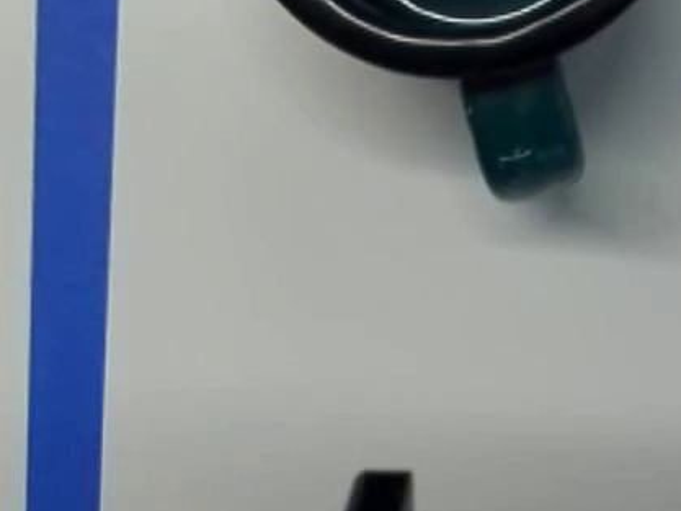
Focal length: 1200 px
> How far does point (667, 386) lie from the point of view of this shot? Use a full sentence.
The distance between the lens and point (667, 386) is 357 mm.
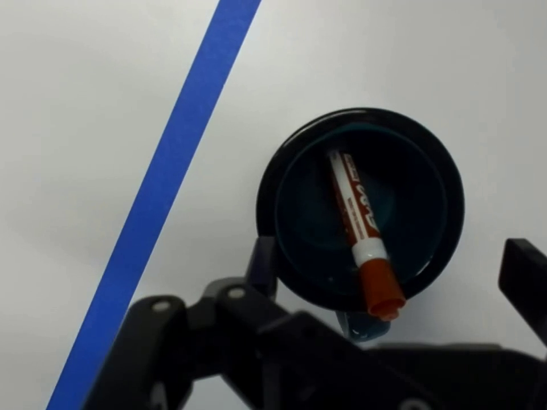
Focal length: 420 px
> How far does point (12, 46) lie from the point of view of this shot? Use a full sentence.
The distance between the lens and point (12, 46) is 272 mm.
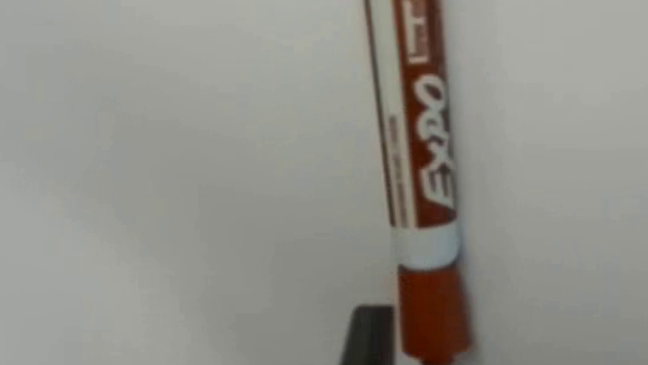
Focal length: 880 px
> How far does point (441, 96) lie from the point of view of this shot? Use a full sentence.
The distance between the lens and point (441, 96) is 208 mm.
